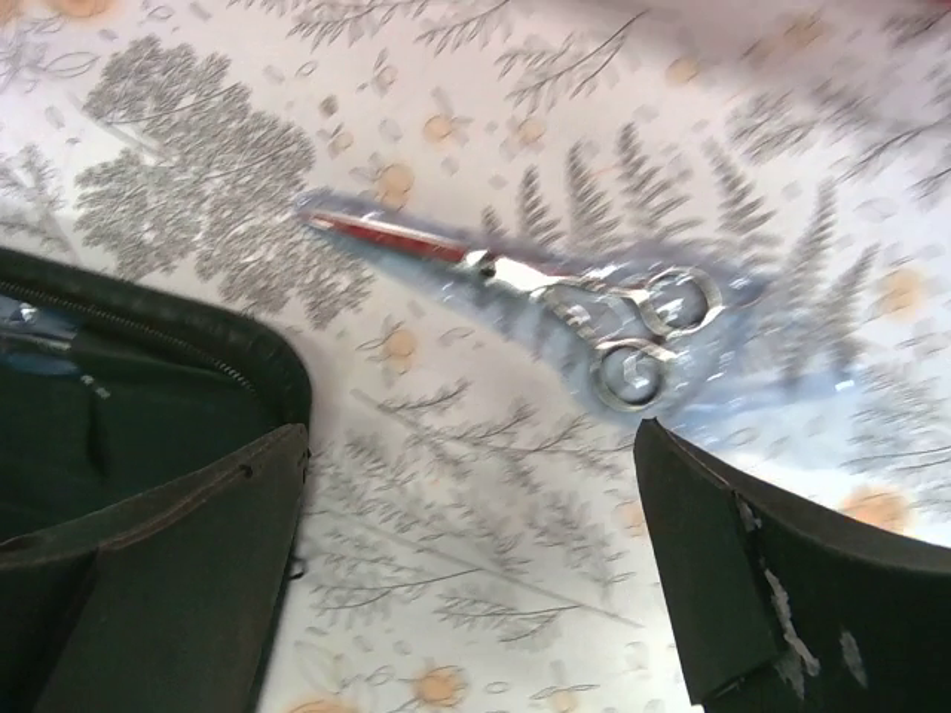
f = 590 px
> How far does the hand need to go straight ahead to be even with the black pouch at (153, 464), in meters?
About 0.029 m.
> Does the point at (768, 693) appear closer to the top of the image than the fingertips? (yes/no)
No.
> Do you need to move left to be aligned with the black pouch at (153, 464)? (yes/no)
Yes.
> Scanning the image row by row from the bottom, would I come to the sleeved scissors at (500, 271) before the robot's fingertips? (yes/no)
No.
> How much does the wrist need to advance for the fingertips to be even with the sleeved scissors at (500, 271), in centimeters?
About 8.1 cm.
